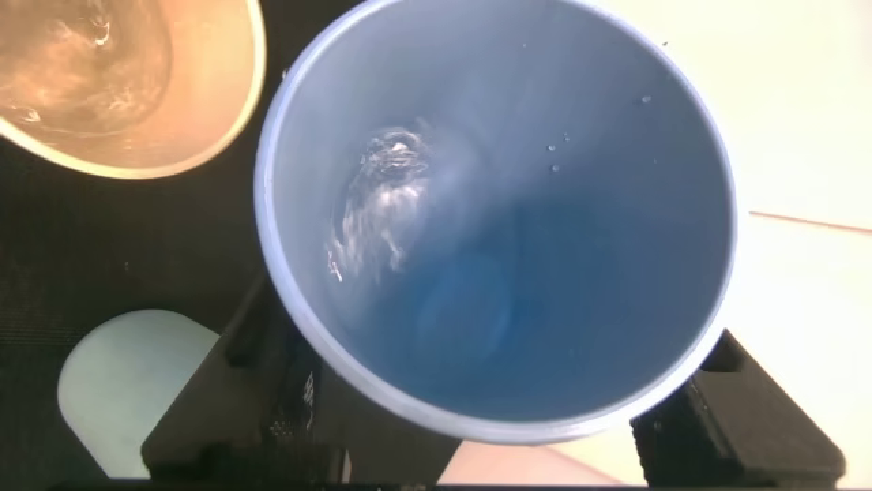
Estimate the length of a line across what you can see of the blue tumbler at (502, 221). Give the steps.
Actual span: about 8.1 cm
Opposite edges: (256, 221), (736, 221)
Span in pixels = 736 - 256 = 480 px
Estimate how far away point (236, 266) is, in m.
0.270
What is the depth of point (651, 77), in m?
0.089
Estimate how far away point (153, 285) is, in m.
0.231
